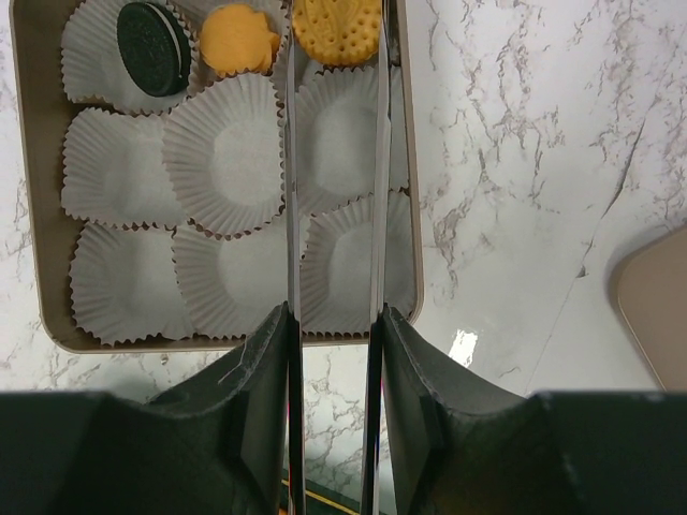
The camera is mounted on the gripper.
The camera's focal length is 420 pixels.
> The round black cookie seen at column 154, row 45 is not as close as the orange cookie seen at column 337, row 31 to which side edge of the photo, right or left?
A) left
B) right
B
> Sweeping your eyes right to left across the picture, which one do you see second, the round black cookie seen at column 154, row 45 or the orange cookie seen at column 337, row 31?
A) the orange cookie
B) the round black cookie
B
